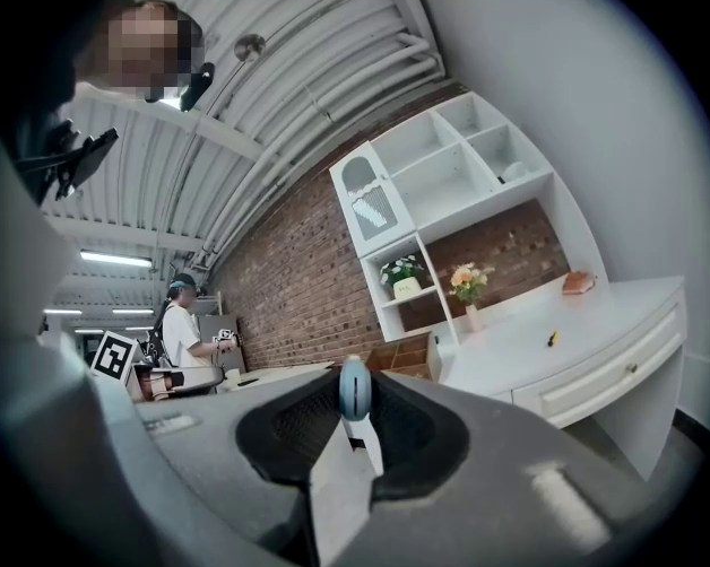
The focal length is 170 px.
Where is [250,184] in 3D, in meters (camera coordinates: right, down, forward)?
(-1.176, -1.113, 1.579)

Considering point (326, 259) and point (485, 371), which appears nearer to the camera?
point (485, 371)

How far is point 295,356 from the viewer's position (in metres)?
1.457

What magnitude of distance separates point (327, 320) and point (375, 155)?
1161 mm

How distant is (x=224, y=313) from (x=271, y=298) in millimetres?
1472

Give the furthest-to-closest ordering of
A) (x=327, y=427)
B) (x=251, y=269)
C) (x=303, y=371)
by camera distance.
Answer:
(x=251, y=269) → (x=303, y=371) → (x=327, y=427)

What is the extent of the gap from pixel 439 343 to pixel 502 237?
68.6 centimetres

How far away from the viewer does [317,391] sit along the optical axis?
0.263ft

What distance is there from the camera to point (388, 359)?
0.510 meters

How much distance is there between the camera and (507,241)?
736mm

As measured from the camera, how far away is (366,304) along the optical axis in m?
1.144

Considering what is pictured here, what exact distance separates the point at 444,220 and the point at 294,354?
1552mm

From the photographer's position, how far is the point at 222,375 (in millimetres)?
201

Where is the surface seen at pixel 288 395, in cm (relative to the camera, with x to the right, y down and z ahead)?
(-3.2, 5.4, 7.0)

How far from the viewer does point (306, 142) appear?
123.4cm

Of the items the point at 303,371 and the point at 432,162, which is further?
the point at 303,371

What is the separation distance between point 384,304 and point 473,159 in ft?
2.622

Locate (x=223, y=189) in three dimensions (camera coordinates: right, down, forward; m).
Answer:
(-1.673, -1.200, 1.679)

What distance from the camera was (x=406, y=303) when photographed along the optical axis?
1005mm

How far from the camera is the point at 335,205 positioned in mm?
1347

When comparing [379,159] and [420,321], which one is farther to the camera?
[420,321]

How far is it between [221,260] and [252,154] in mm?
2021

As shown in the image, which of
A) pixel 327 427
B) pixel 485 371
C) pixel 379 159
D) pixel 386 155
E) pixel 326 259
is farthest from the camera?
pixel 326 259
